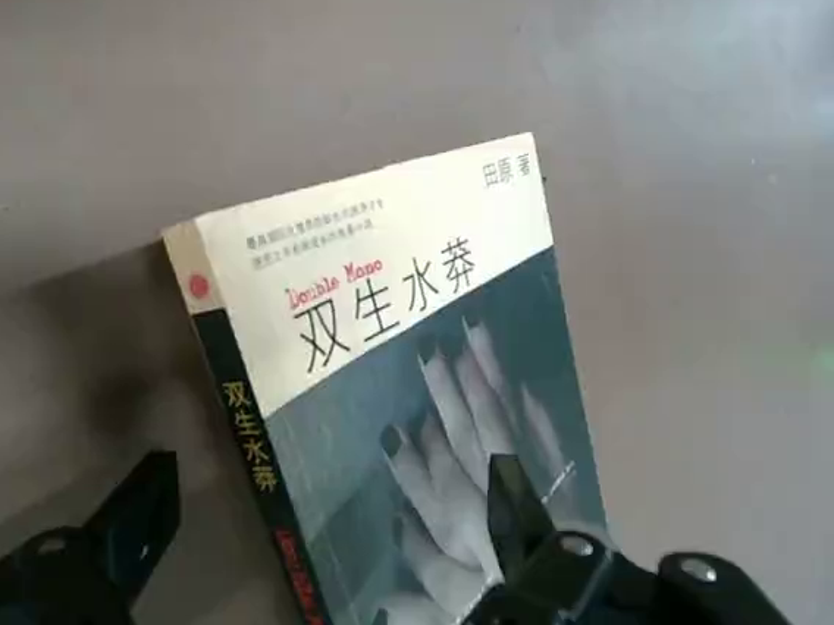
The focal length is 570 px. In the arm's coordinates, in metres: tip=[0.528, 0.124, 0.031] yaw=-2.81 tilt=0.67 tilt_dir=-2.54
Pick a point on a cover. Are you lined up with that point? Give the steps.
Cover: pixel (394, 319)
Going straight down, the gripper lands at: (336, 465)
Offset right in the image ≈ 0.023 m
Offset up in the image ≈ 0.041 m
Image right, in the arm's axes = (cos(yaw), sin(yaw)) = (cos(-2.81), sin(-2.81)) = (-0.946, -0.326)
Image up, in the arm's axes = (-sin(yaw), cos(yaw)) = (0.326, -0.946)
Move = offset right * image right + offset up * image up = 0.023 * (-0.946, -0.326) + 0.041 * (0.326, -0.946) = (-0.008, -0.046) m
Target = tip + move = (0.528, 0.124) + (-0.008, -0.046) = (0.520, 0.078) m
Distance to move = sqrt((-0.008)^2 + (-0.046)^2) = 0.047 m
Lined up (within 0.02 m)? 0.047 >= 0.02, so no
